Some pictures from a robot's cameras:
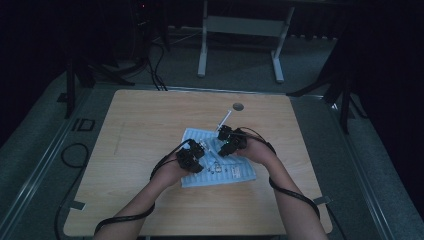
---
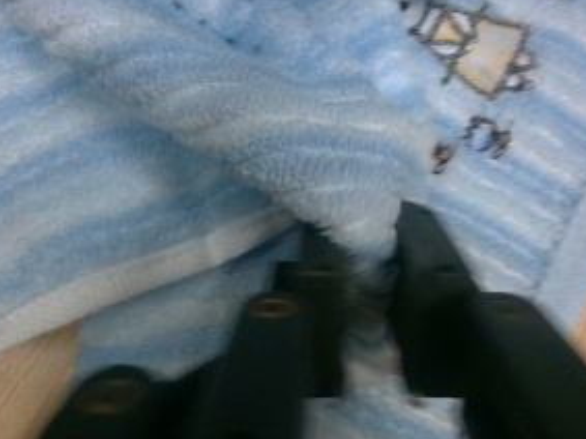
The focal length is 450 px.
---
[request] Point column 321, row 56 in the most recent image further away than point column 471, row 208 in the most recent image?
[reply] no
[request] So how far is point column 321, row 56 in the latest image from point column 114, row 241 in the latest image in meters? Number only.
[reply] 0.061
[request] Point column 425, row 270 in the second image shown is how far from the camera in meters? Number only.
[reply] 0.077
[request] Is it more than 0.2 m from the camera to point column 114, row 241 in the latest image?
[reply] no
